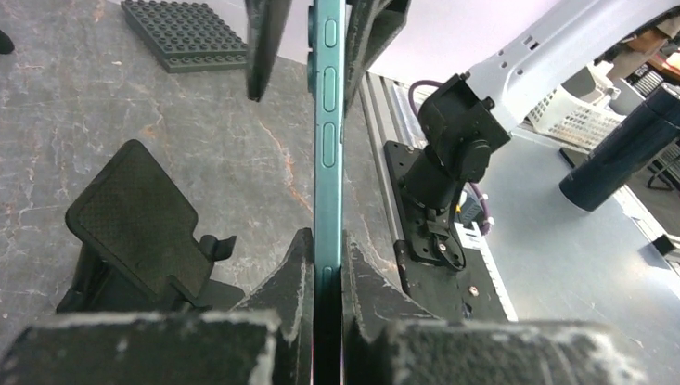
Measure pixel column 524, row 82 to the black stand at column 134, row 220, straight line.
34 cm.
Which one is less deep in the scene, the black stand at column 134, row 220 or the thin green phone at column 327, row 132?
The thin green phone.
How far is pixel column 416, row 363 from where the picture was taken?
3 cm.
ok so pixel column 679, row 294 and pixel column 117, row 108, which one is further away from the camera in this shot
Pixel column 679, row 294.
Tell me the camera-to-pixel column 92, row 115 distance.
39 cm.
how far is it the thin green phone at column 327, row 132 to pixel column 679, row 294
72 cm.
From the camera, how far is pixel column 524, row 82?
37 cm.
